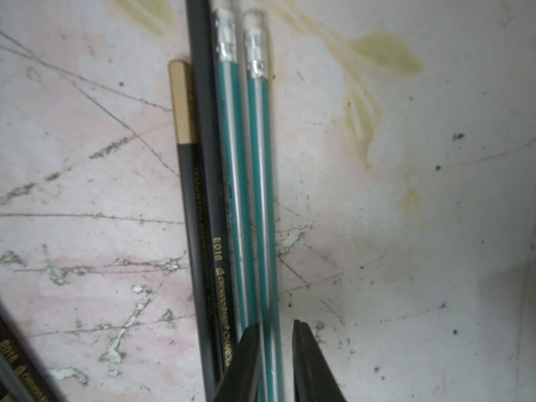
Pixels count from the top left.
Give me the side offset to the plain black pencil near column 205, row 144, measured from the fingertips. A rough figure will do.
Answer: Estimate: 1 in to the left.
So is the gold-capped black pencil near column 185, row 180 left of the fingers, or right of them?
Answer: That's left.
Is the gap between the fingertips and the outer striped pencil near column 260, row 163 smaller than 4.8 in? True or false?
Answer: True.
